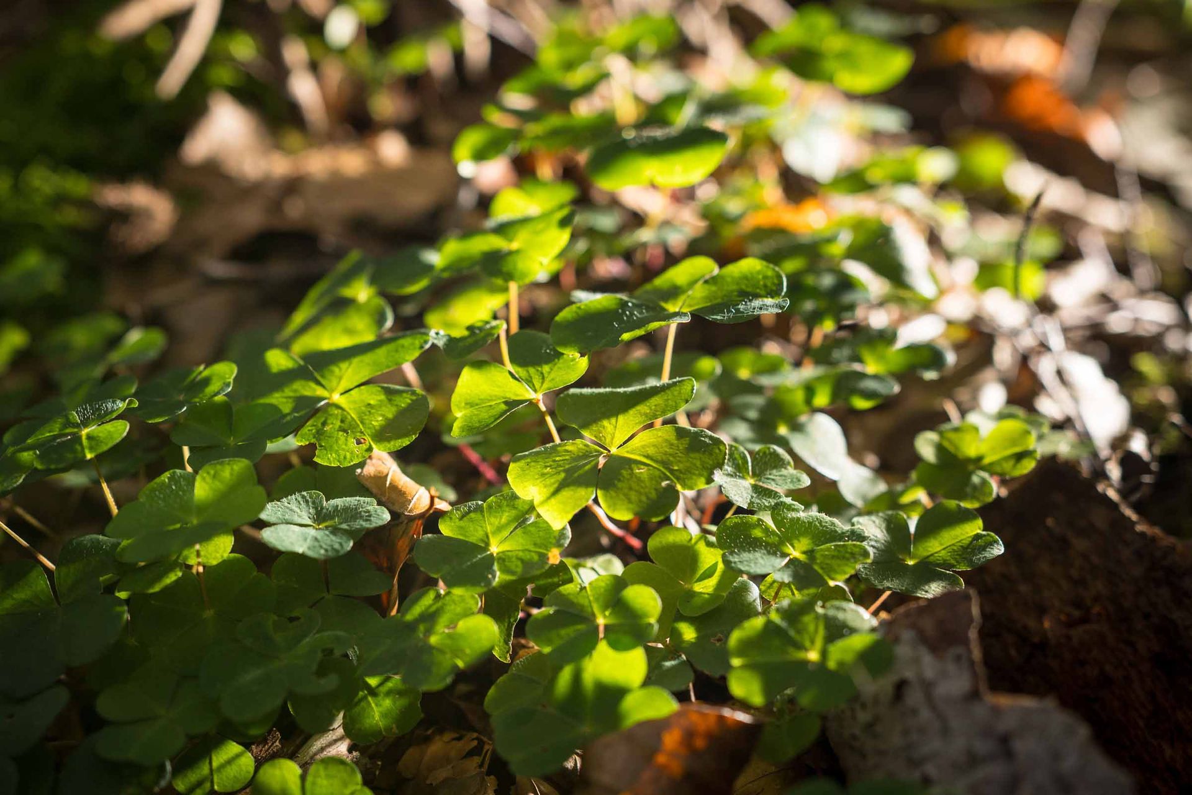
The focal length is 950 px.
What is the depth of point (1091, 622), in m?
0.149
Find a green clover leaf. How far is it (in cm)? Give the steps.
Pixel: (672, 302)
Edge pixels: (551, 330), (785, 278)
Apparent span = sqrt((785 - 551)^2 + (330 - 278)^2) = 240 px
Actual span: about 3.8 cm
Depth = focal length * actual span / apparent span = 950 * 3.8 / 240 = 15.0 cm
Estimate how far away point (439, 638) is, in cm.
13.0
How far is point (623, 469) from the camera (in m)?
0.138
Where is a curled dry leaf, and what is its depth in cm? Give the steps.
Pixel: (406, 512)
Edge pixels: (391, 456), (396, 609)
Apparent span = sqrt((396 - 391)^2 + (609 - 456)^2) = 153 px
Actual span: about 2.4 cm
Depth = focal length * actual span / apparent span = 950 * 2.4 / 153 = 14.9 cm
